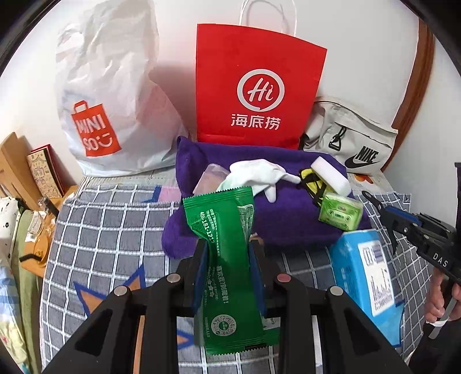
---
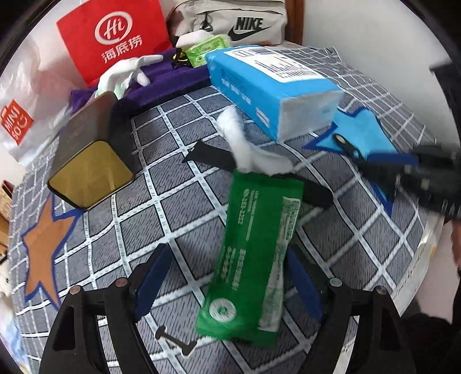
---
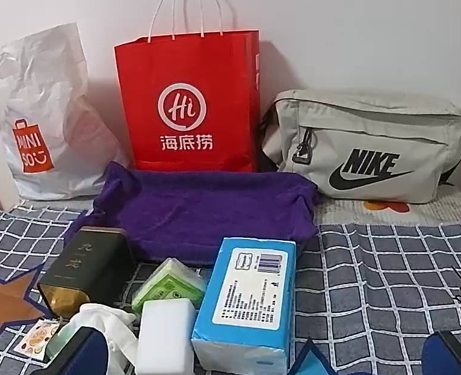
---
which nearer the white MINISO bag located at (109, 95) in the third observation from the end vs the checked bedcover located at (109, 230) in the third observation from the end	The white MINISO bag.
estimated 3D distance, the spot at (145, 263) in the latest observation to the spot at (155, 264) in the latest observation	15 millimeters.
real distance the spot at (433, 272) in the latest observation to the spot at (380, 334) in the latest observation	156 millimeters.
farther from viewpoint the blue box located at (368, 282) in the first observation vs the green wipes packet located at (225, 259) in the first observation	The blue box.
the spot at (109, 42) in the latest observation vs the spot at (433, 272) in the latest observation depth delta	257 millimeters.
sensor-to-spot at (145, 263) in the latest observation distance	502 millimeters.
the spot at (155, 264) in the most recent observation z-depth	498 millimeters.
